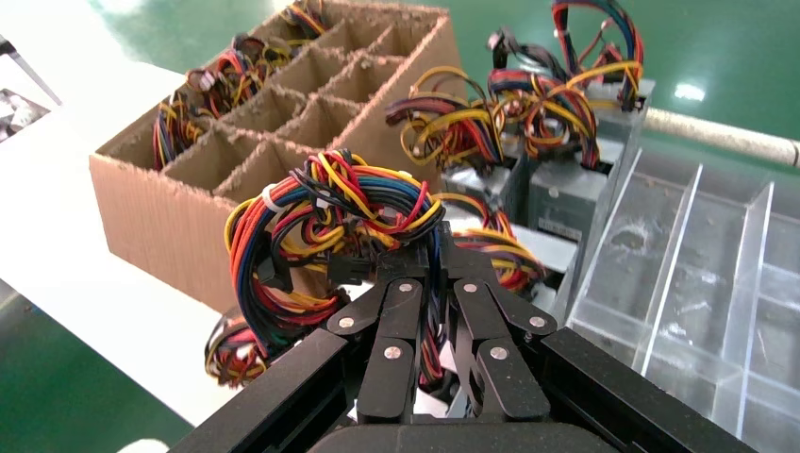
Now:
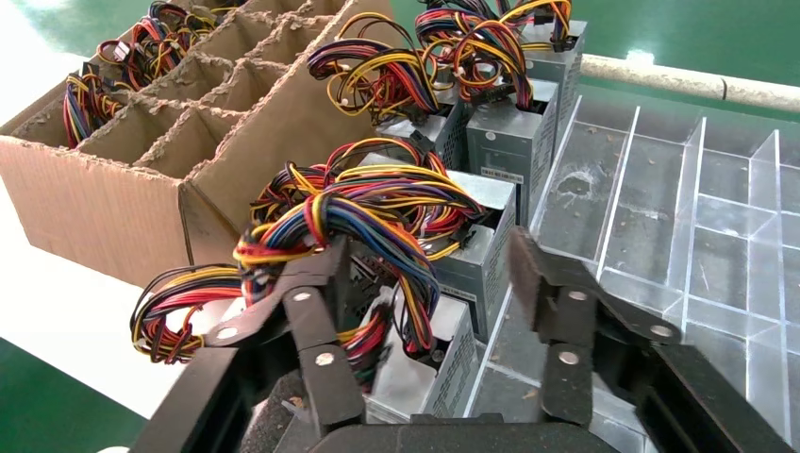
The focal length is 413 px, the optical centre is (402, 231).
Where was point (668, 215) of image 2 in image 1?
[726, 280]
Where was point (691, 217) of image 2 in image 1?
[755, 286]
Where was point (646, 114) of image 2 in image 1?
[709, 173]
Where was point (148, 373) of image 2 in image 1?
[200, 383]
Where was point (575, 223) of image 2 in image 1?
[627, 278]
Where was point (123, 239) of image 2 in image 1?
[196, 260]
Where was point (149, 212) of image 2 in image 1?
hidden
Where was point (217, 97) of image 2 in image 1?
[291, 131]
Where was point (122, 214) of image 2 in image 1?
[199, 238]
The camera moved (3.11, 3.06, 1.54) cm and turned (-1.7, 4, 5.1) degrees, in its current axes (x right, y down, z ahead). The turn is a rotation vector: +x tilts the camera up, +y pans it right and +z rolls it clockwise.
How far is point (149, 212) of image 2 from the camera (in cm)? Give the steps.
Same point in image 1: hidden, so can't triangulate
Depth by eye ≈ 36.9 cm
